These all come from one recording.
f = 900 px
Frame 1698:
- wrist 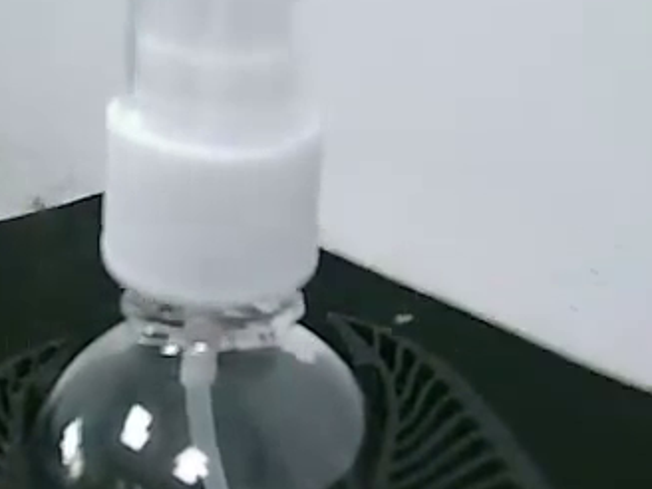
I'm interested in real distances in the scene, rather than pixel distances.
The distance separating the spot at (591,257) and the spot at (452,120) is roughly 80mm.
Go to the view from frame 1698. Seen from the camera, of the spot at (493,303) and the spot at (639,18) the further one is the spot at (493,303).
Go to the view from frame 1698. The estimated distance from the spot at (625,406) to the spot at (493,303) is 88mm.
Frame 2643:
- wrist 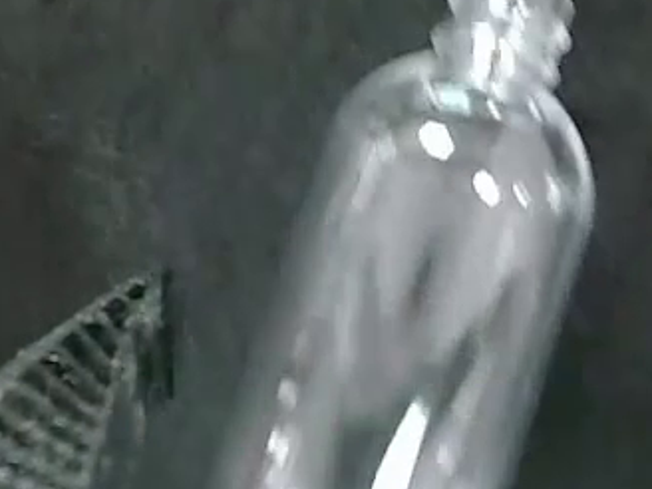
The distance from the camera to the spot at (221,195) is 177mm.
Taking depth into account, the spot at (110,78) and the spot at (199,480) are 83mm apart.
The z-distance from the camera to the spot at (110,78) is 184mm.
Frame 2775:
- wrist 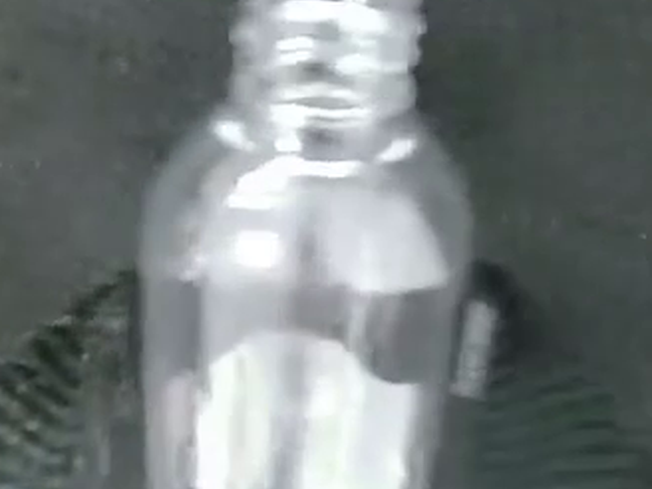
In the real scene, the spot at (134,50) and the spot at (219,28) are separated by 13mm, point to point.
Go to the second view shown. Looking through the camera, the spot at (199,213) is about 178mm away.
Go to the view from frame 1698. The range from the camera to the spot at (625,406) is 319mm.
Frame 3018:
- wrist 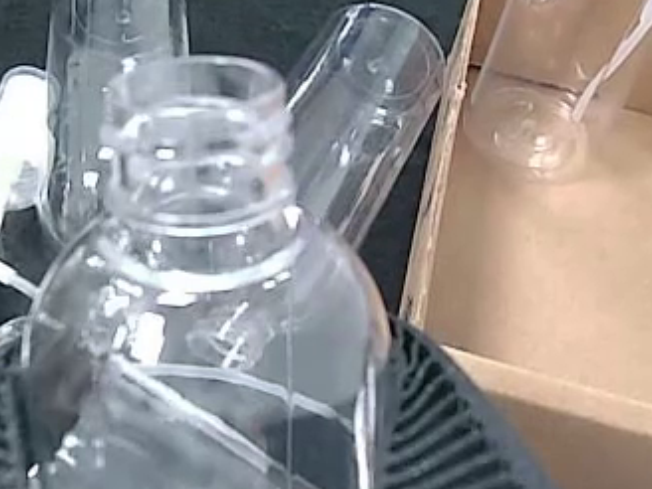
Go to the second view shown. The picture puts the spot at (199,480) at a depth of 175mm.
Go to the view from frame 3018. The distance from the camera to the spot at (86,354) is 127mm.
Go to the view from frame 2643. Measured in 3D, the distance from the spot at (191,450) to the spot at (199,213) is 46mm.
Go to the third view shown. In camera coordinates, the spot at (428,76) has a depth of 125mm.
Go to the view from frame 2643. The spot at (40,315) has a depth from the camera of 185mm.
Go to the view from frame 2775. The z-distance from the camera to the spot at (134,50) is 123mm.
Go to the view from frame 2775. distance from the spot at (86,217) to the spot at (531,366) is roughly 70mm
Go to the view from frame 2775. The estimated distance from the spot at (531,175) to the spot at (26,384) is 75mm.
